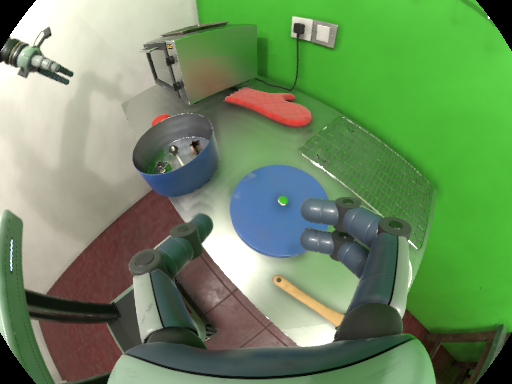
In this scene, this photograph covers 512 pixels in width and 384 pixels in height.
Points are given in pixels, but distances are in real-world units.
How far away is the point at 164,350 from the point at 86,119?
46.35 inches

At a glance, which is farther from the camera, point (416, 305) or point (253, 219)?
point (416, 305)

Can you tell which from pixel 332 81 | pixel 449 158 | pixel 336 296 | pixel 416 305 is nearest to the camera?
pixel 336 296

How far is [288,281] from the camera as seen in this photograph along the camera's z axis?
10.50 inches

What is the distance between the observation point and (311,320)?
0.766ft

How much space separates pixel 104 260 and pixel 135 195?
0.63m

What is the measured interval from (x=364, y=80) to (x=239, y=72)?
1.479ft

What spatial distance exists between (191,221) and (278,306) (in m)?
0.23

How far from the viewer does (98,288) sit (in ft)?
2.79

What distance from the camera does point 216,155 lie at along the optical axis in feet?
1.27

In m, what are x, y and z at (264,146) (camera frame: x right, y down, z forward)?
(0.022, -0.116, 0.438)

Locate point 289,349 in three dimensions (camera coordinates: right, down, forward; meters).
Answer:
(0.007, 0.035, 0.027)

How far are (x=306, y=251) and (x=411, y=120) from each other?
488 mm

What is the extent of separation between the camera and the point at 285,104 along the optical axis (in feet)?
1.65

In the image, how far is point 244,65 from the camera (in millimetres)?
558

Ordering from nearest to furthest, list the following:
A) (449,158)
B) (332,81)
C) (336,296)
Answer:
(336,296) < (449,158) < (332,81)

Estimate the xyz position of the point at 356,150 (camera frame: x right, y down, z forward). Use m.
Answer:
(0.287, -0.118, 0.436)

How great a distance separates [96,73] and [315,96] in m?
1.08

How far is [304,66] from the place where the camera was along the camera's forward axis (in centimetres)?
51.4

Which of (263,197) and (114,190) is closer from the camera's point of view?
(263,197)

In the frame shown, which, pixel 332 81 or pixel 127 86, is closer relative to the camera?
pixel 332 81

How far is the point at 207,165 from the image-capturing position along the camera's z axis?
353mm

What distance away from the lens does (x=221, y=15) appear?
21.53 inches
